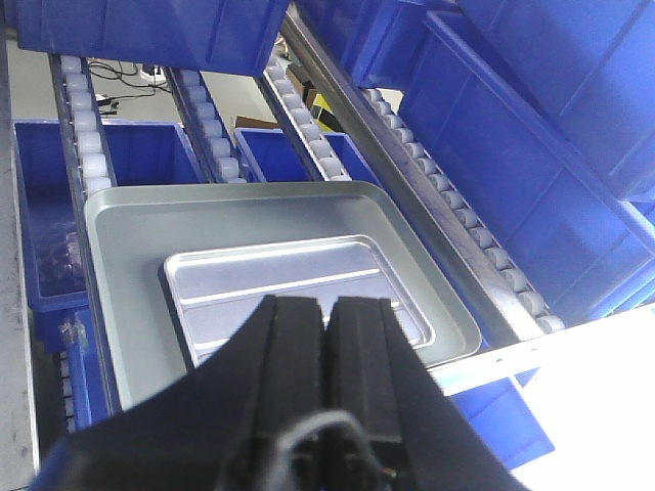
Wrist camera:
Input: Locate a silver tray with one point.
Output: (275, 282)
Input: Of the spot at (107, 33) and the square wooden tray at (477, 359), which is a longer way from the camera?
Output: Not in frame.
